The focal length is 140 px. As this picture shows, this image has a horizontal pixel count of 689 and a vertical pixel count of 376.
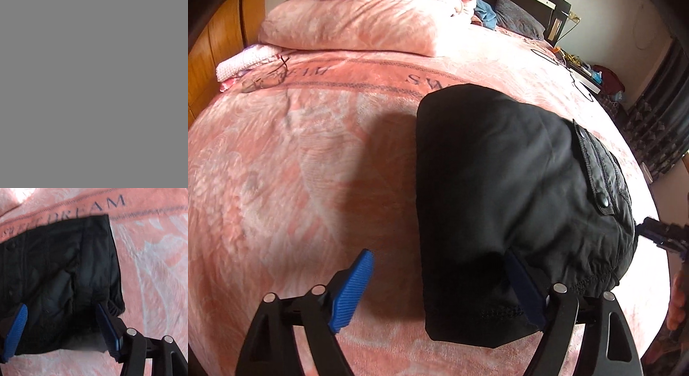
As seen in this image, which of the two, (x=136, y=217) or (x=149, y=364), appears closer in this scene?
(x=149, y=364)

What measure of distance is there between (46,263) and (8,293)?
0.260ft

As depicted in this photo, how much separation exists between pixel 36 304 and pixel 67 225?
11.7 centimetres

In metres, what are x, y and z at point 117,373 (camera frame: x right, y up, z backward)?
(0.042, -0.128, -0.161)

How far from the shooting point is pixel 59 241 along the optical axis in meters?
0.171

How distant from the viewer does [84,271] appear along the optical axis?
0.502 ft

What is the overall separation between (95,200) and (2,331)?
12.68 inches

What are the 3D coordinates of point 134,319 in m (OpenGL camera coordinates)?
(0.059, -0.053, -0.183)

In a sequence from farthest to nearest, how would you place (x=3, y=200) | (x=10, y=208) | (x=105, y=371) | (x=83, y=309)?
(x=10, y=208), (x=3, y=200), (x=105, y=371), (x=83, y=309)

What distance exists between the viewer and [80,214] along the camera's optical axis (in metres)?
0.288

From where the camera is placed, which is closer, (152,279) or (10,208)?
(152,279)

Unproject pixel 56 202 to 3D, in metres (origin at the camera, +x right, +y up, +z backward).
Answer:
(-0.101, 0.235, -0.343)

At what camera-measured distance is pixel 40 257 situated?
172 millimetres

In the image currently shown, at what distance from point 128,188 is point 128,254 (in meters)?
0.186

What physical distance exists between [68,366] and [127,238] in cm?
23.2

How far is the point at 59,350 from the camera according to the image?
20.0 cm

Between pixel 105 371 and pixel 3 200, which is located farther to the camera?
pixel 3 200

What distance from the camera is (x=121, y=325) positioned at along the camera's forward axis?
3.59 inches

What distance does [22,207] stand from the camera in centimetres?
41.4

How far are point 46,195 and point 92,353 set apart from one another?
48.0 centimetres

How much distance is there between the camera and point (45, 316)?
146 millimetres

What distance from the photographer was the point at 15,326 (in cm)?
8.2

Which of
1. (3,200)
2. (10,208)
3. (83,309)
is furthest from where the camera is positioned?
(10,208)
